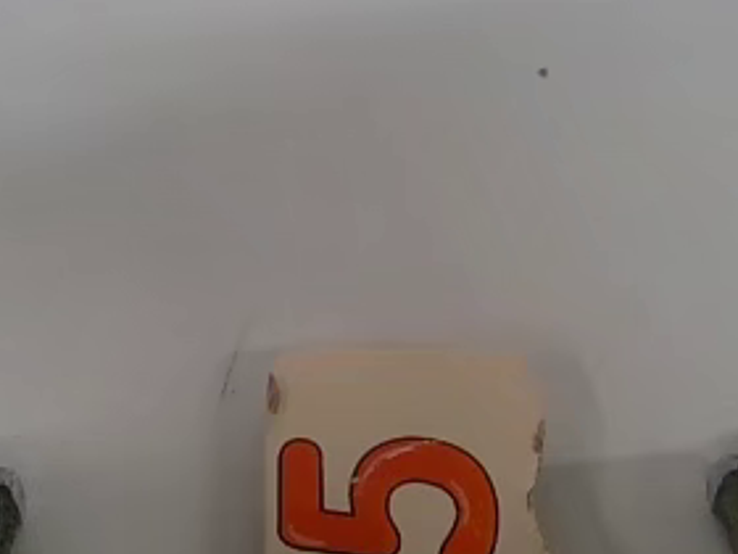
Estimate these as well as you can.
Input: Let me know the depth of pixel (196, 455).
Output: 4.1 in
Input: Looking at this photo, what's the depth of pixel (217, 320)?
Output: 4.5 in
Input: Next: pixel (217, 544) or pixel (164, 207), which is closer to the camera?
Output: Pixel (217, 544)
